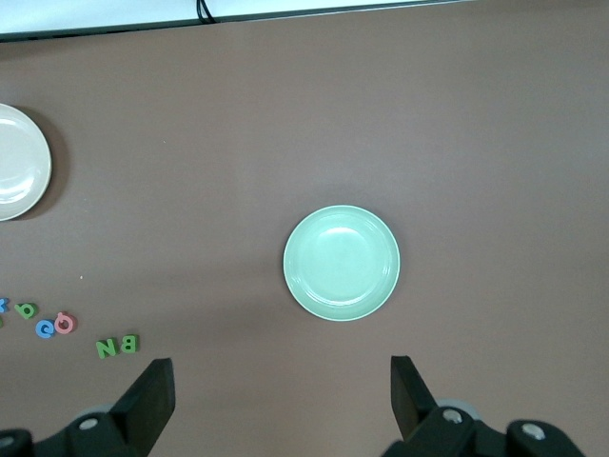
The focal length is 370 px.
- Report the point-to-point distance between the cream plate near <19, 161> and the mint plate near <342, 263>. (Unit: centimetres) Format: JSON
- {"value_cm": 58.3}
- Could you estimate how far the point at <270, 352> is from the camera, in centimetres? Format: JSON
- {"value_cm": 65.3}
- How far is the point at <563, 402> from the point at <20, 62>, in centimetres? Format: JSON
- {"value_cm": 113.2}
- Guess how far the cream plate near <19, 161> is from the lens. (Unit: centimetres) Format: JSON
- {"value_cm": 62.7}
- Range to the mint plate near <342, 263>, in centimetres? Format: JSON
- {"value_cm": 64.4}
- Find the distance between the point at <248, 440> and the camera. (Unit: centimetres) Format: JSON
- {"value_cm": 65.8}
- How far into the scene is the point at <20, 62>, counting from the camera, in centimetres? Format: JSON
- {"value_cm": 63.1}
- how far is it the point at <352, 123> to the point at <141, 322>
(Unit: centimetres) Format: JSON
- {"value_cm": 51.1}
